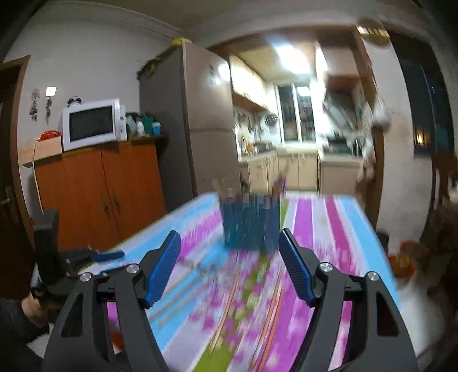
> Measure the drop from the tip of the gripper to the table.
About 0.204 m.
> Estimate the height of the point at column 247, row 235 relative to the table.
About 0.057 m.
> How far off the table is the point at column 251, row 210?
About 0.124 m.
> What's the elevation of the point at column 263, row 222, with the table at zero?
About 0.094 m.
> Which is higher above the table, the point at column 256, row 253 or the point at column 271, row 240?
The point at column 271, row 240.
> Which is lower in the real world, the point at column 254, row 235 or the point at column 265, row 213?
The point at column 254, row 235.
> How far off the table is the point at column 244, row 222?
About 0.091 m.
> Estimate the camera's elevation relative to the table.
About 0.275 m.
